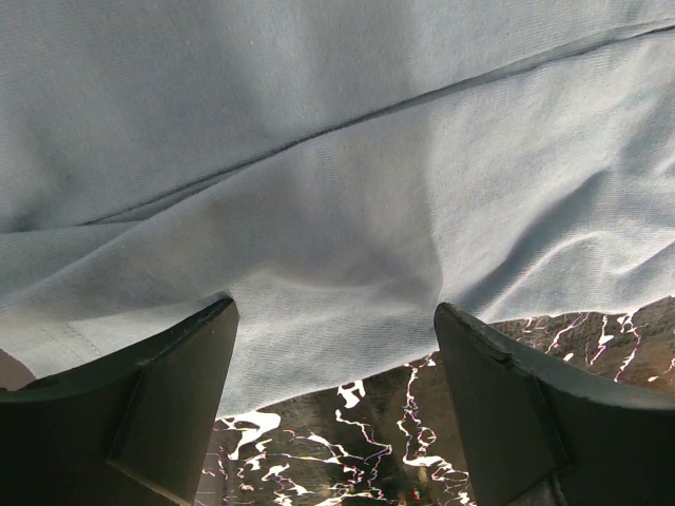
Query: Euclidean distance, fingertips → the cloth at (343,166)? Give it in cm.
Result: 6 centimeters
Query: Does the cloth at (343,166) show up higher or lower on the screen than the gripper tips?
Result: higher
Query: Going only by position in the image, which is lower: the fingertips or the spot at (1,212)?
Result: the fingertips
